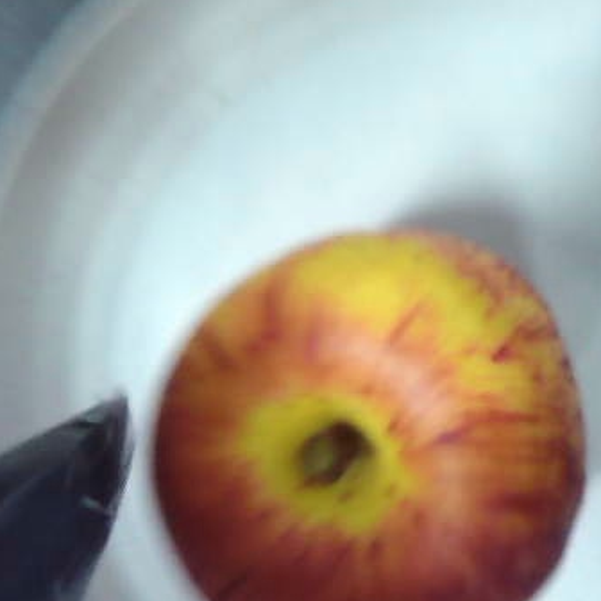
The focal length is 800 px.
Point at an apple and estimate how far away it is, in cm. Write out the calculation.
Position in the image: (372, 435)
Edge pixels: (158, 497), (579, 397)
Size in pixels = √((579 − 158)² + (497 − 397)²) = 433 px
Real size ≈ 6.2 cm
Distance from the camera = focal length × real size / size in pixels = 800 × 6.2 / 433 = 11.5 cm
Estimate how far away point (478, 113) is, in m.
0.169
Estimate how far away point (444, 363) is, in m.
0.105
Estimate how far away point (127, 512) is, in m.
0.175
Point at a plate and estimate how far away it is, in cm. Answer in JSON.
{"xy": [582, 58], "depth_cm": 16.5}
